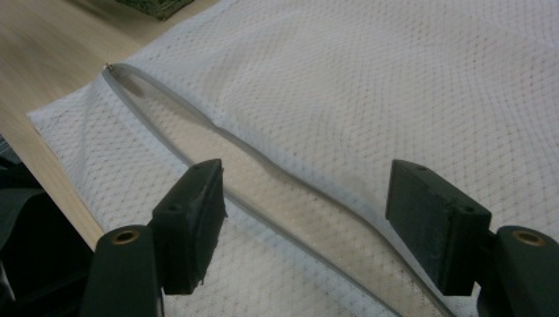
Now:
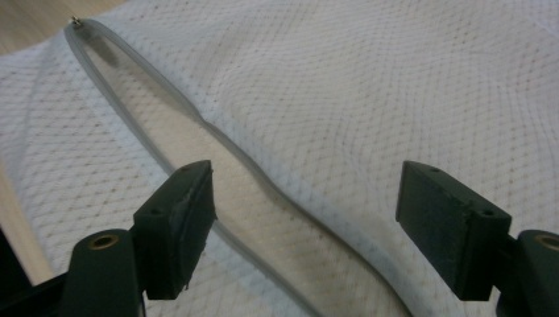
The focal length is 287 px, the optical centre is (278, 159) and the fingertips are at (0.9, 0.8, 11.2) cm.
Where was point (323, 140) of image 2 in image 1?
[308, 126]
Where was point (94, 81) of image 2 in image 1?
[129, 107]
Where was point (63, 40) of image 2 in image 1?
[103, 80]
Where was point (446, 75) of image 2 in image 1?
[406, 66]
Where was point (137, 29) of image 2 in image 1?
[157, 65]
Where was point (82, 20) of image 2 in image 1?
[114, 65]
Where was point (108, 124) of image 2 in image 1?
[142, 138]
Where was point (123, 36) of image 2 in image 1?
[147, 71]
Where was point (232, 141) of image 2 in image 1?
[239, 139]
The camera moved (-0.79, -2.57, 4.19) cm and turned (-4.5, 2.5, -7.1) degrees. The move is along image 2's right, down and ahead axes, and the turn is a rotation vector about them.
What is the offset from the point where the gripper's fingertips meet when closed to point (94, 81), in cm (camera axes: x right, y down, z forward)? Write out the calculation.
Match in image 1: (129, 107)
Lens distortion: small
With the camera's turn undone = (129, 107) rotated by (4.5, -2.5, 7.1) degrees = (119, 62)
Disparity in x = 119 - 94 = 25 px
Pixels from centre = 119 - 278 = -159 px
Depth = (focal length · move right - pixels from centre · move ahead) / disparity = (287 · (-0.79) - (-159) · 4.19) / 25 = (-226.73 - (-666.21)) / 25 = 439.48 / 25 = 17.6 cm
Right of the camera = (x - centre x) · depth / focal length = (94 - 278) · 17.6 / 287 = -11.3 cm
Down from the camera = (y - centre y) · depth / focal length = (81 - 159) · 17.6 / 287 = -4.8 cm
Offset = (right, down, depth) - fingertips = (-11.3, -4.8, 17.6) - (0.9, 0.8, 11.2) = (-12.2, -5.6, 6.4) cm
Would closing now pinch that exact spot? no
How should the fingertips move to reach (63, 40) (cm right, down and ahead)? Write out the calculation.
Match in image 1: (103, 80)
Lens distortion: small
With the camera's turn undone = (103, 80) rotated by (4.5, -2.5, 7.1) degrees = (93, 29)
Disparity in x = 93 - 63 = 30 px
Pixels from centre = 93 - 278 = -185 px
Depth = (focal length · move right - pixels from centre · move ahead) / disparity = (287 · (-0.79) - (-185) · 4.19) / 30 = (-226.73 - (-775.15)) / 30 = 548.42 / 30 = 18.3 cm
Right of the camera = (x - centre x) · depth / focal length = (63 - 278) · 18.3 / 287 = -13.7 cm
Down from the camera = (y - centre y) · depth / focal length = (40 - 159) · 18.3 / 287 = -7.6 cm
Offset = (right, down, depth) - fingertips = (-13.7, -7.6, 18.3) - (0.9, 0.8, 11.2) = (-14.6, -8.4, 7.1) cm
Would closing now pinch that exact spot? no
